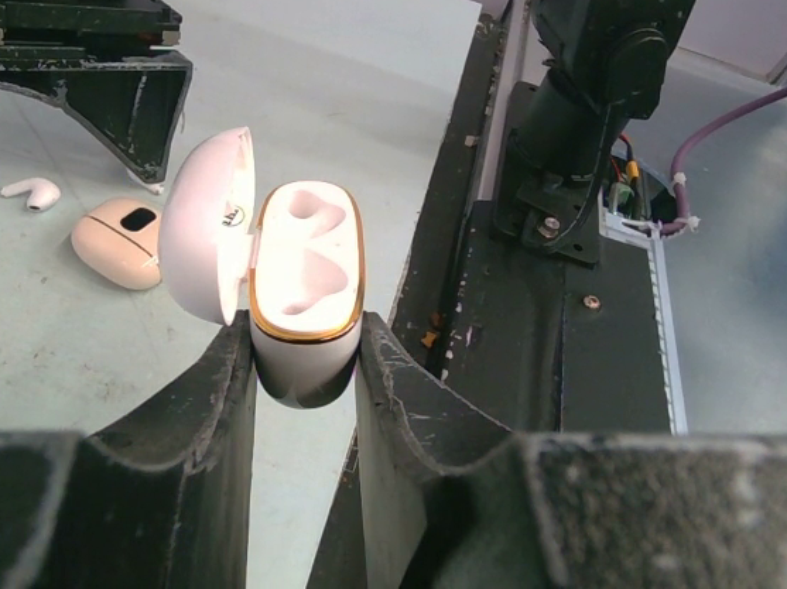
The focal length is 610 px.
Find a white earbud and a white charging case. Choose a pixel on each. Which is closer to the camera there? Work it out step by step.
White earbud: pixel (45, 192), depth ≈ 32.2 cm
White charging case: pixel (294, 256), depth ≈ 12.4 cm
Comparison: 12.4 < 32.2
Closer: white charging case
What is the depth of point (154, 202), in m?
0.350
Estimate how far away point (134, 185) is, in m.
0.356
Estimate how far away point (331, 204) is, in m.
0.139
